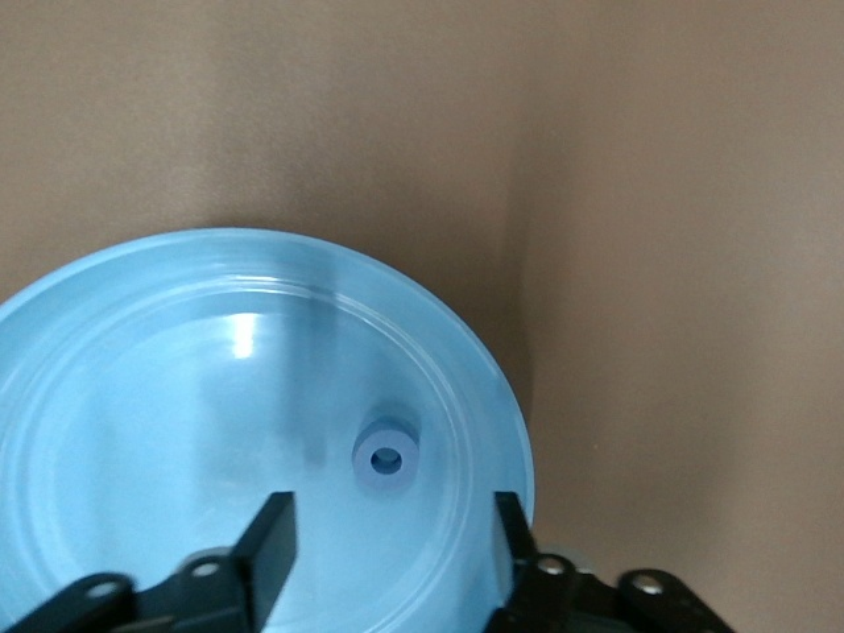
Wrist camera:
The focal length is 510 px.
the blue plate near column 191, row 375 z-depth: 17.6 cm
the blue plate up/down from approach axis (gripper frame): 4.3 cm up
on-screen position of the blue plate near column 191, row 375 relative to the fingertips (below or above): above
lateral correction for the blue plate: 7.1 cm left
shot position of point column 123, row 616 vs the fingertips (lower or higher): lower
